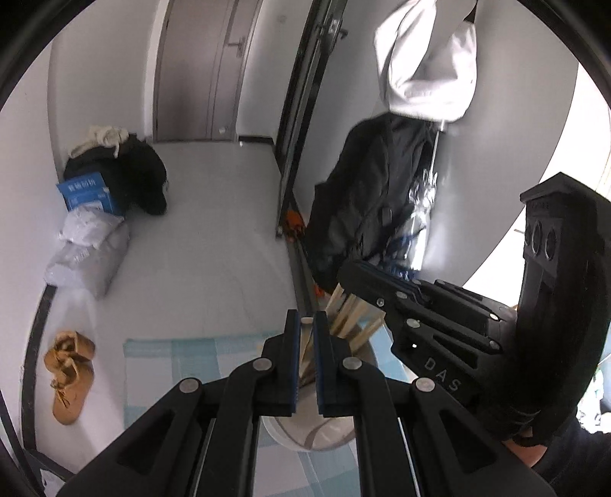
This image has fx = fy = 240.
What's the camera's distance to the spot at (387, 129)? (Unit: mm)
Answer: about 367 mm
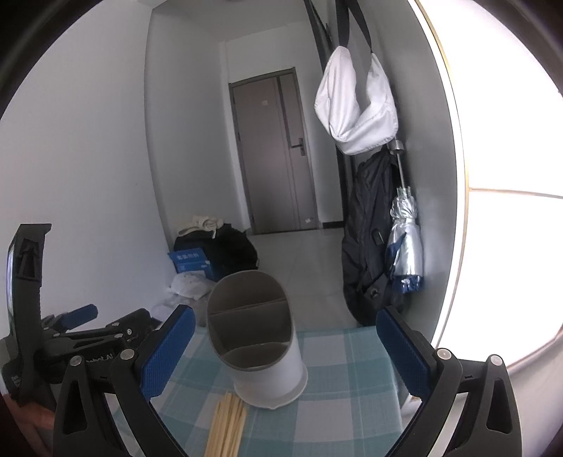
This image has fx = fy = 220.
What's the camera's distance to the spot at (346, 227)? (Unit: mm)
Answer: about 498 mm
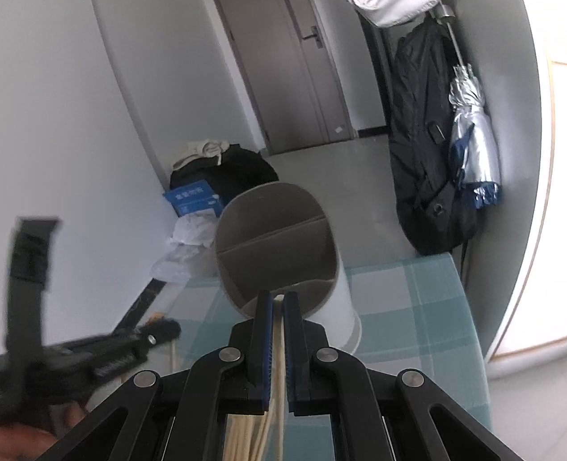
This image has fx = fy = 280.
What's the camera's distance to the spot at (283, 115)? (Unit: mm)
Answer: about 2429 mm
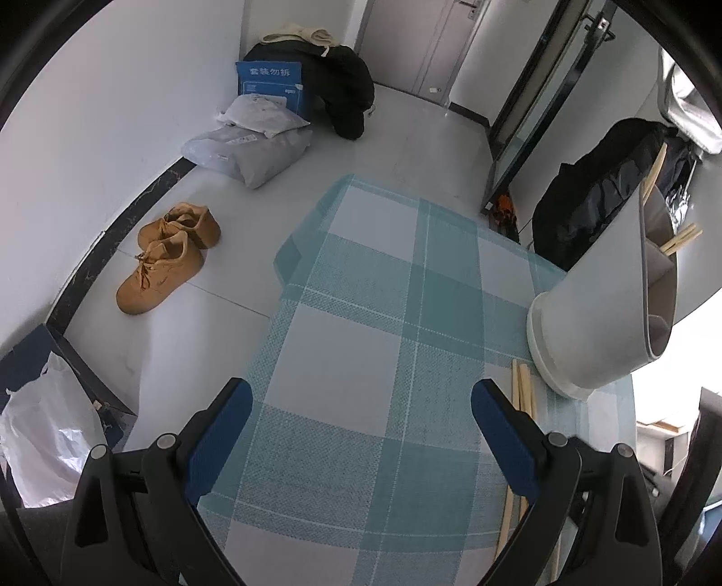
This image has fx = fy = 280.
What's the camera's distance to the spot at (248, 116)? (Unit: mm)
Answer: about 773 mm
